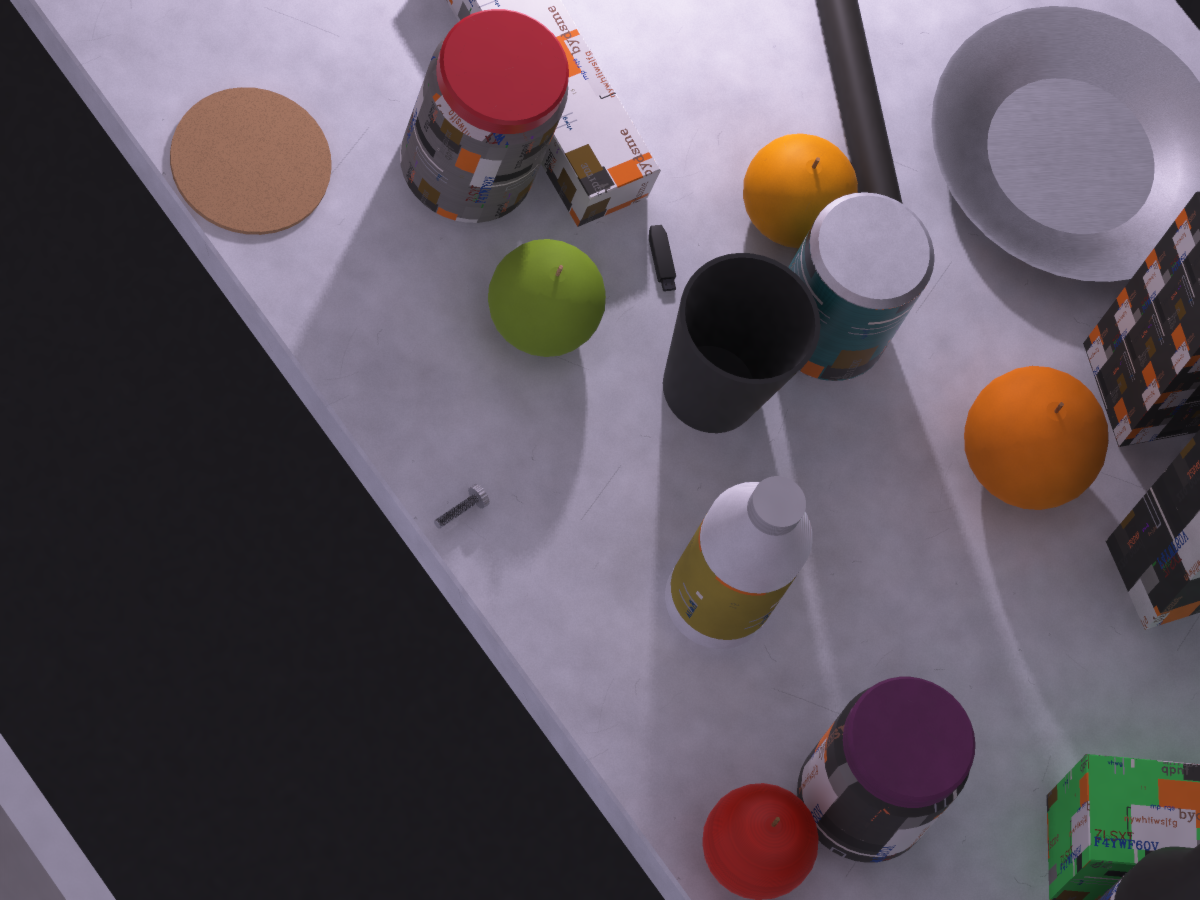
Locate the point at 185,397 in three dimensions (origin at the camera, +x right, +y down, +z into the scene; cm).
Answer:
(-31.8, -4.0, 320.5)

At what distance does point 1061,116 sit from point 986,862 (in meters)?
0.490

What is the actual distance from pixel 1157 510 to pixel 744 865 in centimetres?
32.7

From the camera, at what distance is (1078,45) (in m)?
2.593

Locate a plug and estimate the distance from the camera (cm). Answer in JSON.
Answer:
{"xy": [662, 257], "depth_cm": 248.0}

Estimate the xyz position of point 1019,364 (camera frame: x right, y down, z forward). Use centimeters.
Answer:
(25.2, -5.1, 251.0)

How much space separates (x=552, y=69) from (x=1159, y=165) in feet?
1.399

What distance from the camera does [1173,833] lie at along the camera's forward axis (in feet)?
7.631

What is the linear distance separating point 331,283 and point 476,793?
779mm

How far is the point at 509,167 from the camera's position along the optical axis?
7.884 feet

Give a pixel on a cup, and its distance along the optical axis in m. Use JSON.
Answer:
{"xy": [737, 340], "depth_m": 2.457}

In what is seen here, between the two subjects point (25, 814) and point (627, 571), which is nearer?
point (25, 814)

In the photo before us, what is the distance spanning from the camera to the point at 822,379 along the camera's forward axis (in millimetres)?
2472

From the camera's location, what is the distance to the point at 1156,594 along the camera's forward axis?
7.970 ft

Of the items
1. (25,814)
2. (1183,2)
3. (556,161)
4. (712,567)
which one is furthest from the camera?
(1183,2)

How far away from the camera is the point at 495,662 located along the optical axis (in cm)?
238.9

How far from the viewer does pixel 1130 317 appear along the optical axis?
8.047 ft

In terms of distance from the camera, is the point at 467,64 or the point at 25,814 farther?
the point at 467,64

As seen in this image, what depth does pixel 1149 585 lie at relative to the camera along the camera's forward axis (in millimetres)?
2435
